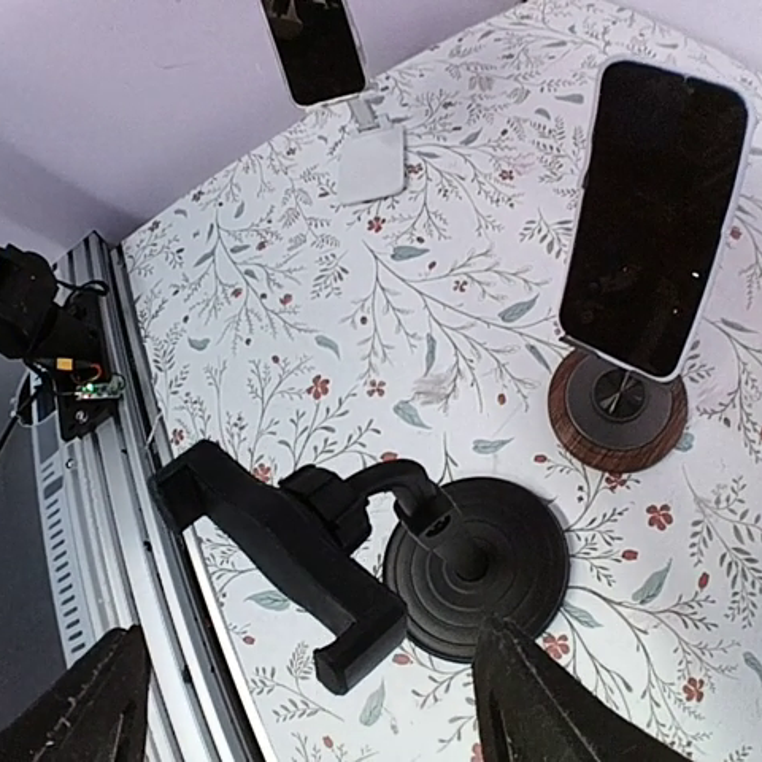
> Which direction and how far sideways to align the fingertips with the phone stand seen at (x=619, y=419)? [centimetres]
right 19.2 centimetres
> please estimate depth for the phone stand seen at (x=619, y=419)
[centimetres]
28.9 centimetres
